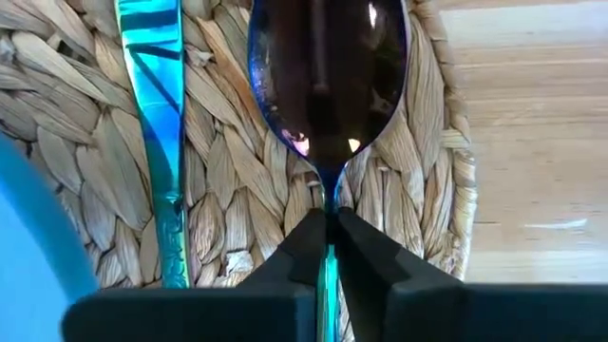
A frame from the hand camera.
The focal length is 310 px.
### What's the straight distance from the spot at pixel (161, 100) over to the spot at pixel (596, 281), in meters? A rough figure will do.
0.17

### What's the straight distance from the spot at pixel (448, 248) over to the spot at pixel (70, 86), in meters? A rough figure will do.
0.14

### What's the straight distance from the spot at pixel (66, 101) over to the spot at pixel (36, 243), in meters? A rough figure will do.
0.05

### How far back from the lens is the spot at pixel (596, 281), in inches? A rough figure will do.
5

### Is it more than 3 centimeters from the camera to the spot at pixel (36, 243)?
yes

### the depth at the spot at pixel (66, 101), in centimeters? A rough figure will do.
10

